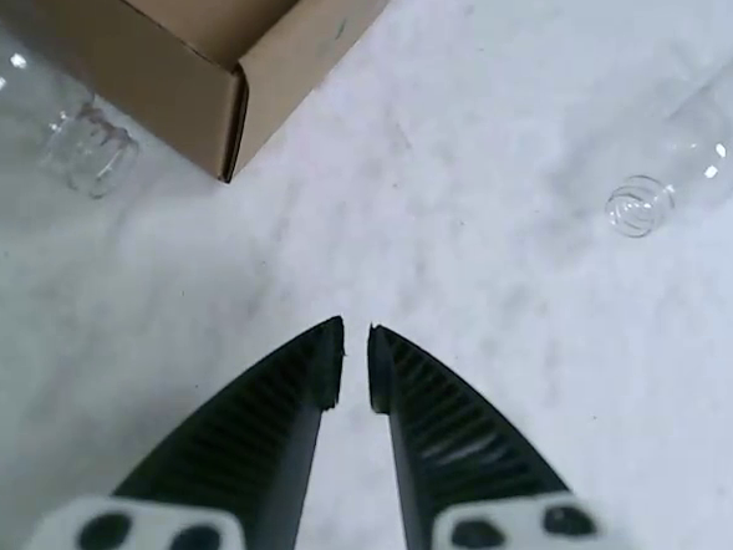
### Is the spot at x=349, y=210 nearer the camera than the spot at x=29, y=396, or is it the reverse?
The spot at x=29, y=396.

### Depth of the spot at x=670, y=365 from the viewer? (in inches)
Approx. 8.0 in.

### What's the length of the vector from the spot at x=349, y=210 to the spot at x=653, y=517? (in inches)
Approx. 5.6 in.

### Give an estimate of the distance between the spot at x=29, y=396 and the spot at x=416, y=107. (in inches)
Approx. 5.9 in.

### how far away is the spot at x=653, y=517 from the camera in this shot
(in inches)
Approx. 7.2 in.

